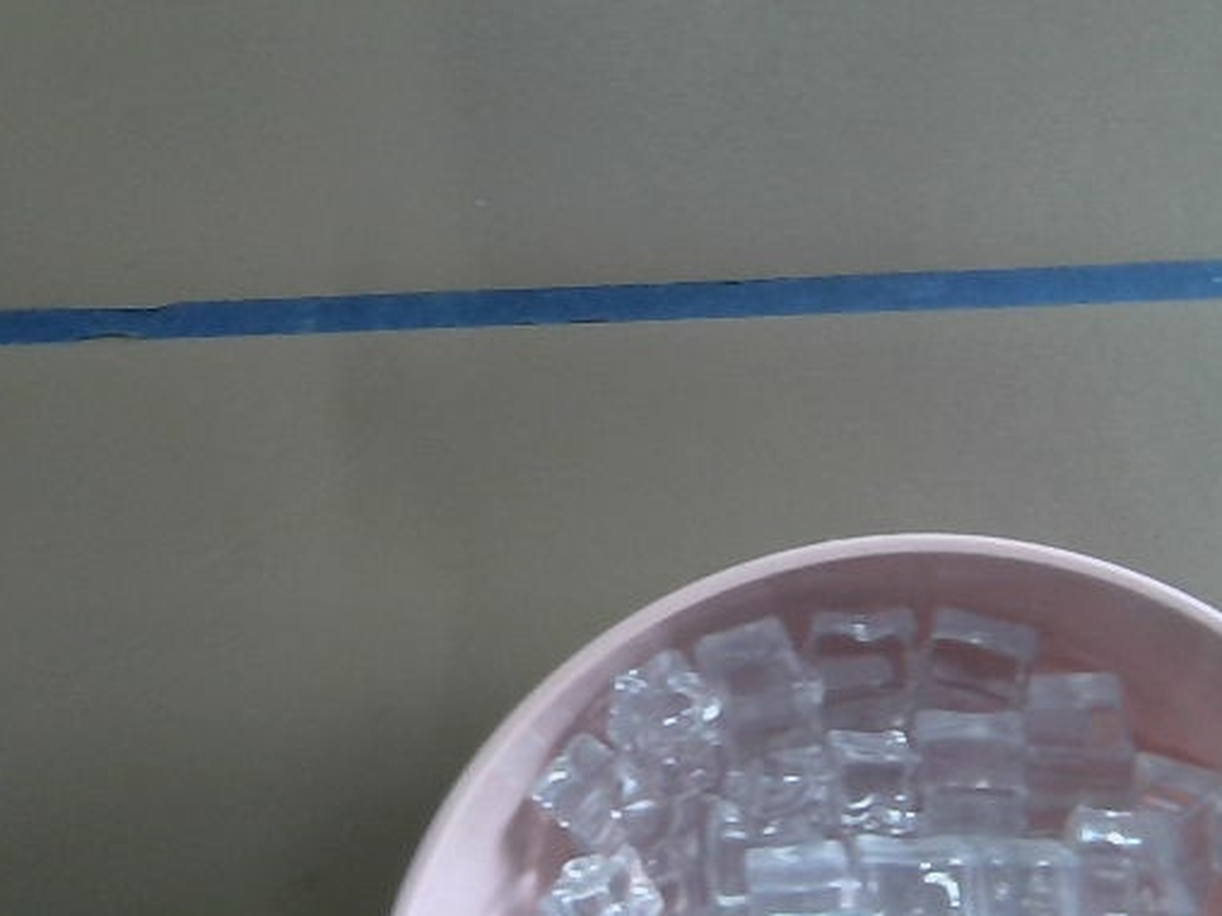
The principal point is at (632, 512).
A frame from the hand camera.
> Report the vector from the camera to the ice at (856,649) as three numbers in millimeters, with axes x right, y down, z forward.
51, 31, 252
